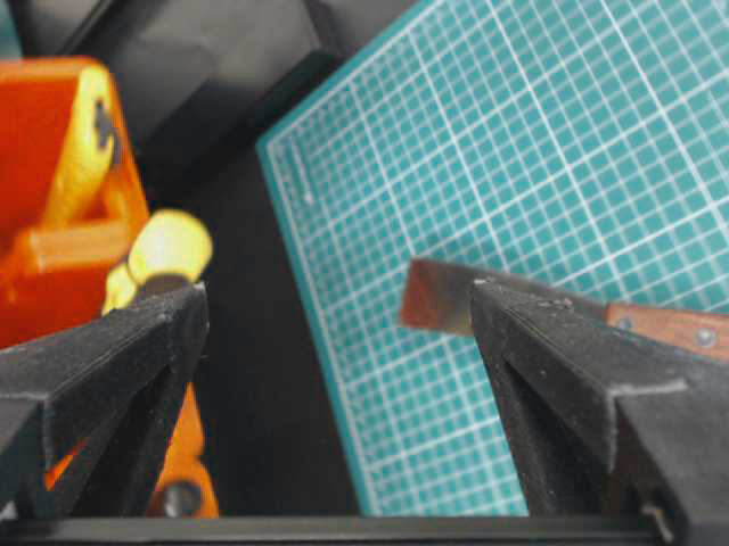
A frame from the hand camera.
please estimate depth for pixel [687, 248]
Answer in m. 0.320m.
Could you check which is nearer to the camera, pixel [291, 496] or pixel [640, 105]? Pixel [640, 105].
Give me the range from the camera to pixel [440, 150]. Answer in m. 0.407m.
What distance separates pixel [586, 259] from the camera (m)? 0.349m.
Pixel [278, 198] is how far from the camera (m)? 0.487m.
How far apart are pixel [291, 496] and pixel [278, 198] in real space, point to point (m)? 0.195m.
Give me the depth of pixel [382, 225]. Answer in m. 0.429m.
